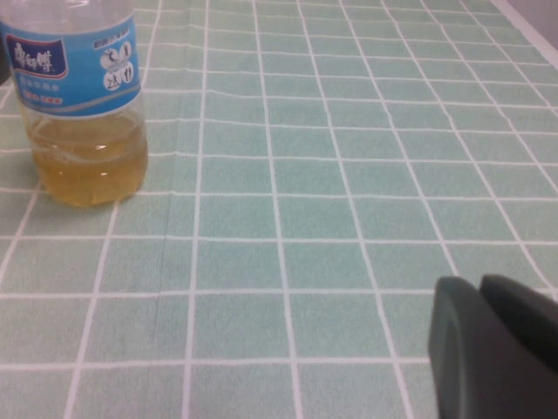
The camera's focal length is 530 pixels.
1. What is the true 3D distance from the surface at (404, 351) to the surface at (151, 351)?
~9.9 cm
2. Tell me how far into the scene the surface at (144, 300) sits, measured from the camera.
~22.0 cm
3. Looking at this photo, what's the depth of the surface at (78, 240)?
~24.4 cm
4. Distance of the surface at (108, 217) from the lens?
~25.6 cm
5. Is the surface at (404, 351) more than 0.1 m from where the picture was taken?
yep
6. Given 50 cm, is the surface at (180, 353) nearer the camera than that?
yep
